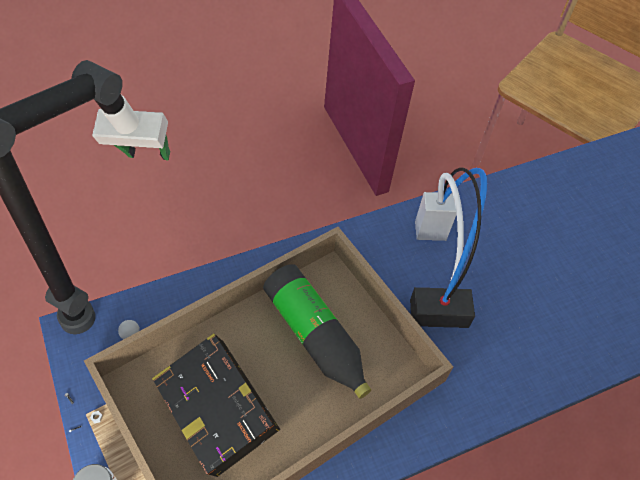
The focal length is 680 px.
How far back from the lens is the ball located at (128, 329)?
4.5 feet.
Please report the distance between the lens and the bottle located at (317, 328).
4.4 feet.
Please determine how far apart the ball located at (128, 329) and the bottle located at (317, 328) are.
1.3 feet.
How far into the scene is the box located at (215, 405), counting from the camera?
4.1 feet.
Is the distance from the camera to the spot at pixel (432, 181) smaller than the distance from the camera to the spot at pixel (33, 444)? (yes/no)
No.
